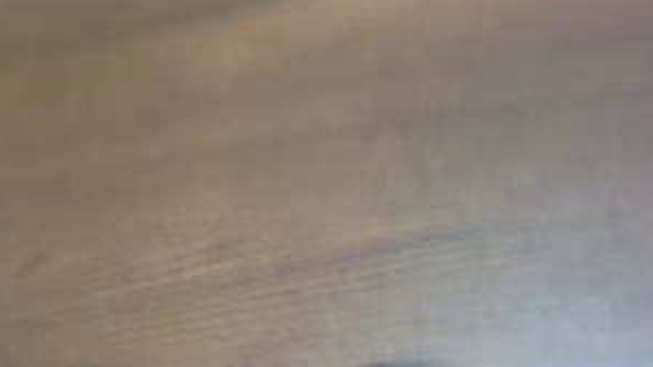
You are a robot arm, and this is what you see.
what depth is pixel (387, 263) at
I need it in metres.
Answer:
0.499 m
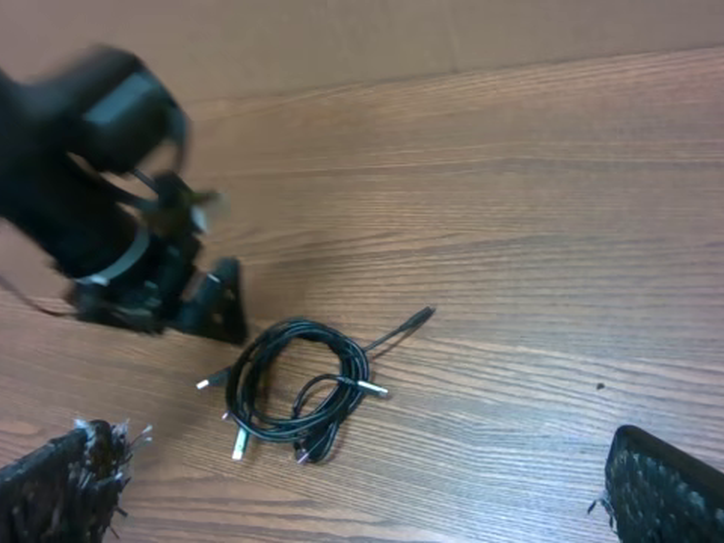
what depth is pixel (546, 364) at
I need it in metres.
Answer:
0.424 m
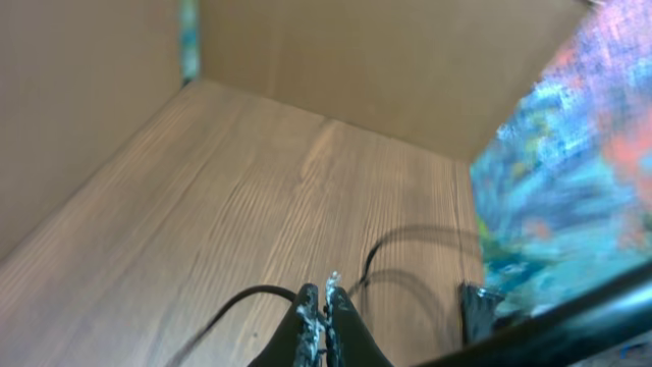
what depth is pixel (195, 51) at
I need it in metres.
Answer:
0.884 m
